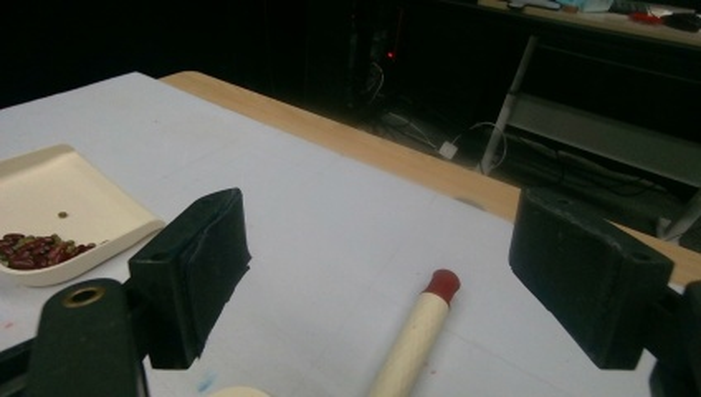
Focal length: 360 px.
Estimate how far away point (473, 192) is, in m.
0.417
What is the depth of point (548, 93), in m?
1.416
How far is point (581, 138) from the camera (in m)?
1.432
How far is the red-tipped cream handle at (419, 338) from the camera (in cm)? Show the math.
Actual size ≈ 2.2 cm
Opposite edges: (402, 329), (433, 345)
Size in the image = √((433 - 402)² + (345 - 329)²) = 35 px
Depth = focal length × actual size / size in the image = 360 × 2.2 / 35 = 22.6 cm
